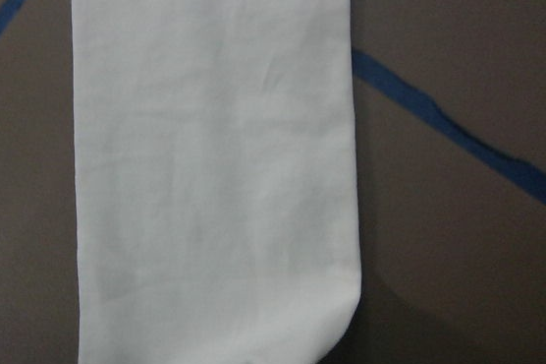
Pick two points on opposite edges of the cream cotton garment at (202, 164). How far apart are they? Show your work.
Actual size ≈ 12.5 cm
Opposite edges: (76, 166), (354, 162)
Size in pixels = √((354 − 76)² + (166 − 162)²) = 278 px
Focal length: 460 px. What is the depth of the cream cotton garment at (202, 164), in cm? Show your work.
Distance from the camera = focal length × actual size / size in pixels = 460 × 12.5 / 278 = 20.7 cm
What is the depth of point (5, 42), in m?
0.233
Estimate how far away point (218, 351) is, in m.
0.186
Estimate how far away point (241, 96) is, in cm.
19.8
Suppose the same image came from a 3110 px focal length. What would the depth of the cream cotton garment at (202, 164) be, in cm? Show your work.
Distance from the camera = focal length × actual size / size in pixels = 3110 × 12.5 / 278 = 139.8 cm
